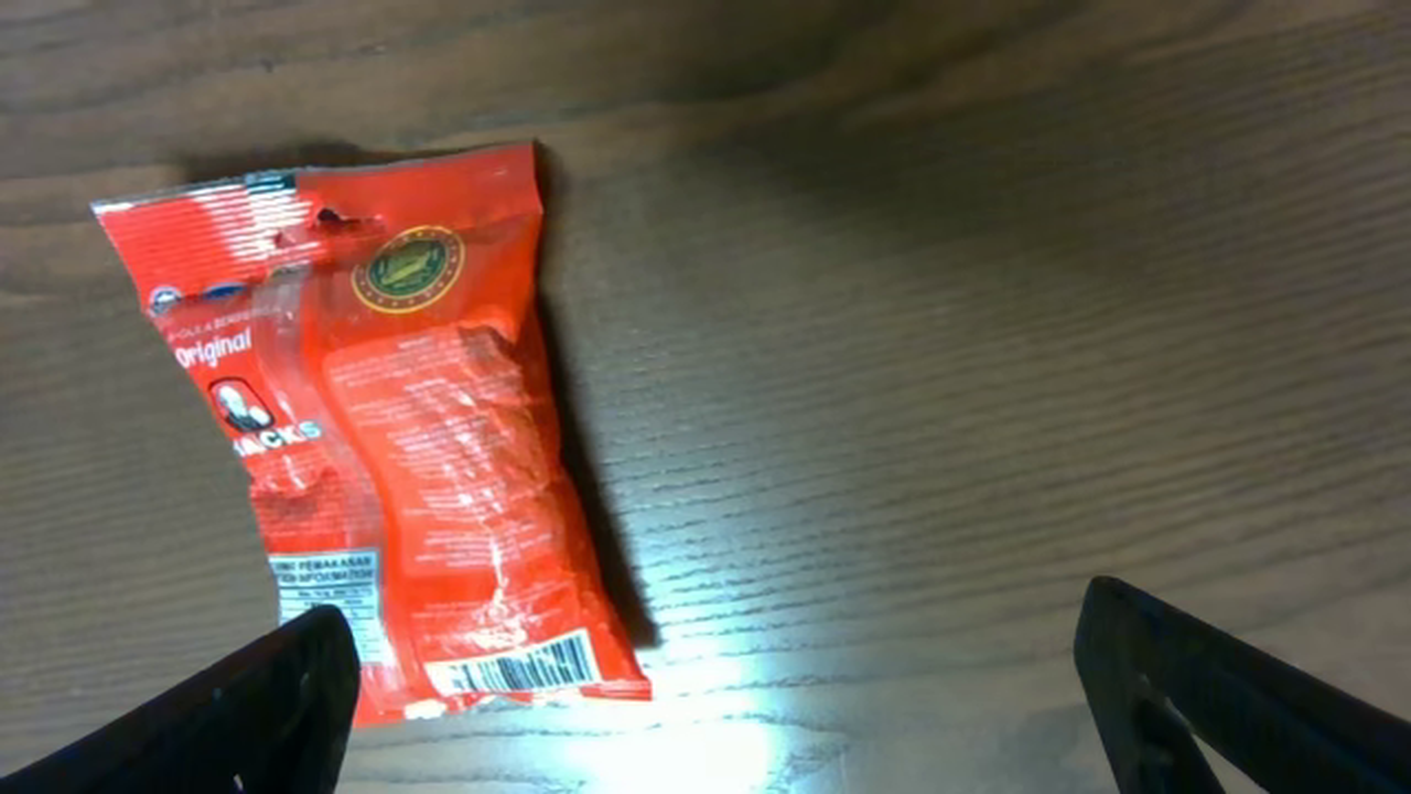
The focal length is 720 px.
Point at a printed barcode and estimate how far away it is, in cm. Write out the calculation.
Position in the image: (552, 664)
Endpoints: (437, 689), (592, 655)
Apparent size = √((592 - 437)² + (689 - 655)²) = 159 px
True size ≈ 4.3 cm
Depth = focal length × true size / apparent size = 720 × 4.3 / 159 = 19.5 cm
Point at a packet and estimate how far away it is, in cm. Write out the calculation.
Position in the image: (336, 283)
Endpoints: (311, 170), (430, 716)
Apparent size = √((430 - 311)² + (716 - 170)²) = 559 px
True size ≈ 15.2 cm
Depth = focal length × true size / apparent size = 720 × 15.2 / 559 = 19.6 cm
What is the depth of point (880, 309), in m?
0.202
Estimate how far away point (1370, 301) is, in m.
0.196
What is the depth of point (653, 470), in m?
0.211
